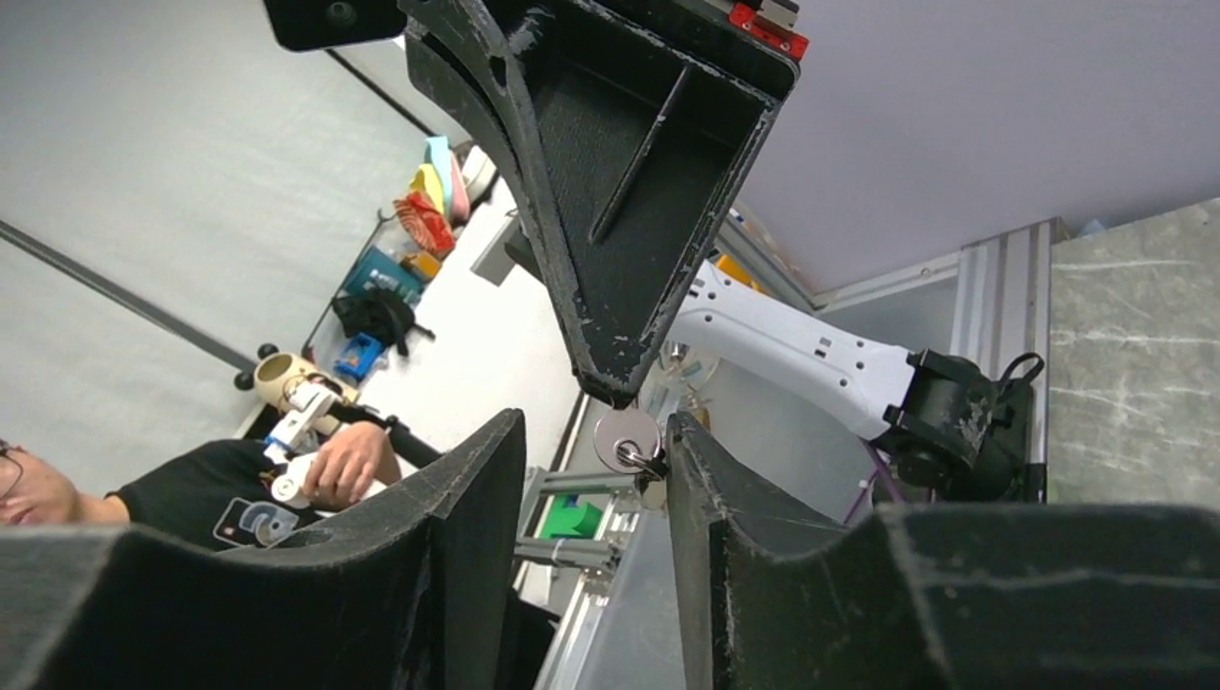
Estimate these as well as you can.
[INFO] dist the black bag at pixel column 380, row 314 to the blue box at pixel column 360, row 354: 18.7 cm.
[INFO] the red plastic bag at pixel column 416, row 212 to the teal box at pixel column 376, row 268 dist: 32.2 cm.
